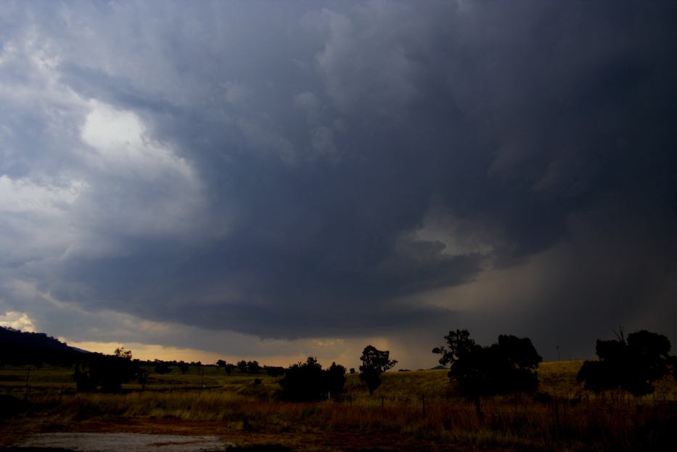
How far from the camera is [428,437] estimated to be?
62.4 feet

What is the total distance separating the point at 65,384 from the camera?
73250mm

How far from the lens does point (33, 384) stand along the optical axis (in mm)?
71000

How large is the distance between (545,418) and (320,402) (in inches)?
774

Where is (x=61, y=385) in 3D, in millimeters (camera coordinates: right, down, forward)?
(-47333, 27198, 70250)

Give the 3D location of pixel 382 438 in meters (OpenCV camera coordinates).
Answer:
(2.09, 10.00, 19.39)

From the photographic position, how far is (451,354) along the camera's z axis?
22.8m

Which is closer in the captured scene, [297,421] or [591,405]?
[591,405]

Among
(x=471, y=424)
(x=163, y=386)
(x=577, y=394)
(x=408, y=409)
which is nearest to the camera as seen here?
(x=471, y=424)

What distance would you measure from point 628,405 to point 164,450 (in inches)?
774

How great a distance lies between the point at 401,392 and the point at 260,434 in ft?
167

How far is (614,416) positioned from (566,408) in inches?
127

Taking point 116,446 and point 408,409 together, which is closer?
point 116,446

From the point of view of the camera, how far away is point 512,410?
2042 centimetres

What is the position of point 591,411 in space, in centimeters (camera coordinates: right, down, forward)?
(1093, 803, 1781)

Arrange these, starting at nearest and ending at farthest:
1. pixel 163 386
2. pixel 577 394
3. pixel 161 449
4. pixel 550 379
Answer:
1. pixel 161 449
2. pixel 577 394
3. pixel 550 379
4. pixel 163 386

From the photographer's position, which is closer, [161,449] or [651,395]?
[161,449]

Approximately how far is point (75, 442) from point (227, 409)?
17205mm

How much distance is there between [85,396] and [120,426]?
1263cm

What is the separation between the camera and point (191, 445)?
16.2 metres

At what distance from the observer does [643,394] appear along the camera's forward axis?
40656 millimetres

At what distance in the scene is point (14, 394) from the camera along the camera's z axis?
48.2m

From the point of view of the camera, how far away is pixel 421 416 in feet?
76.5
